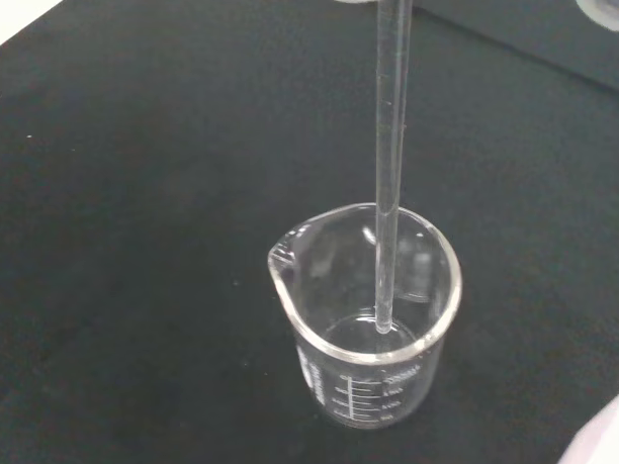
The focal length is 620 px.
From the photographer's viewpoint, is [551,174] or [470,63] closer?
[551,174]

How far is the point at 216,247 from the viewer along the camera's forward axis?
363 mm

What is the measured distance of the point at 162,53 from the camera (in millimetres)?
463

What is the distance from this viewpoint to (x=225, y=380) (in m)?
0.32

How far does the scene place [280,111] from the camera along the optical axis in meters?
0.42

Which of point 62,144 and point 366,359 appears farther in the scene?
point 62,144

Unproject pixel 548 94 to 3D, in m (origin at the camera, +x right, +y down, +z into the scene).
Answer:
(0.158, -0.091, 0.412)

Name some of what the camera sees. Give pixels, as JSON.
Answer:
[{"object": "beaker", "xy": [365, 327]}, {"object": "thin glass rod", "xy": [390, 174]}]

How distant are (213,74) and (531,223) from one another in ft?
0.79

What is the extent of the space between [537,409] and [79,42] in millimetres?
407

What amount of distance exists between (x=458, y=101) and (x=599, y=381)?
200mm

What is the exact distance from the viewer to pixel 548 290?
332mm

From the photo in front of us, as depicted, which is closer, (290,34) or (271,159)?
(271,159)

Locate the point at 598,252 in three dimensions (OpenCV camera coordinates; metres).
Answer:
(0.159, 0.011, 0.343)

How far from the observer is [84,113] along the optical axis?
17.06 inches

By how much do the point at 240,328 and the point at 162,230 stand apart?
0.273 ft

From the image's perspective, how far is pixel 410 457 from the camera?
11.38 inches

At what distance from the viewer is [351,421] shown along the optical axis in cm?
28.7
